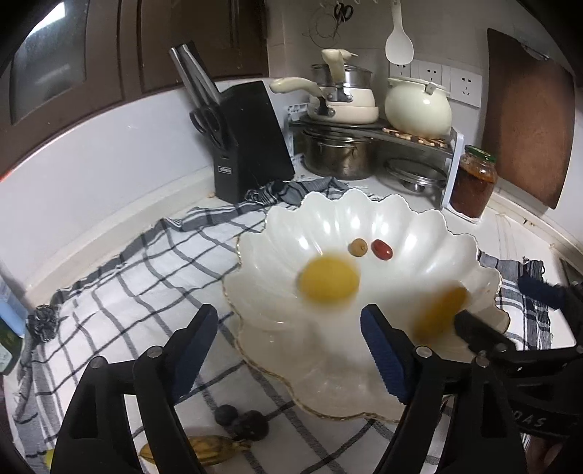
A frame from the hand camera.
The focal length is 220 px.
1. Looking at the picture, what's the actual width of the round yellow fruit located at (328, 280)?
2.9 inches
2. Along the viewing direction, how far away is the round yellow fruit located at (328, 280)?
9.8 inches
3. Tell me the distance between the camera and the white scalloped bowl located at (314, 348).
7.6 inches
